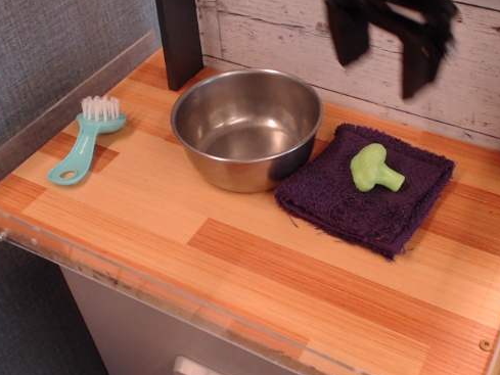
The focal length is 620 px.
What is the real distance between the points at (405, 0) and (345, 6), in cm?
5.4
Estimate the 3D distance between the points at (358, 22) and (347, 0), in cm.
2.3
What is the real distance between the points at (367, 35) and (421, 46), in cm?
7.8
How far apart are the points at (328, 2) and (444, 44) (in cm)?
8.5
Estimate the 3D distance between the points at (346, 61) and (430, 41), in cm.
8.1
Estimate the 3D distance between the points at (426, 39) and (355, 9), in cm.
6.1
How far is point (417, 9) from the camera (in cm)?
35.0
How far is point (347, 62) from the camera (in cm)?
42.9
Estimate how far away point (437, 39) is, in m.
0.357
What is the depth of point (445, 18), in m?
0.343
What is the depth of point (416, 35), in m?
0.356
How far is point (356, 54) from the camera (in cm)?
43.1
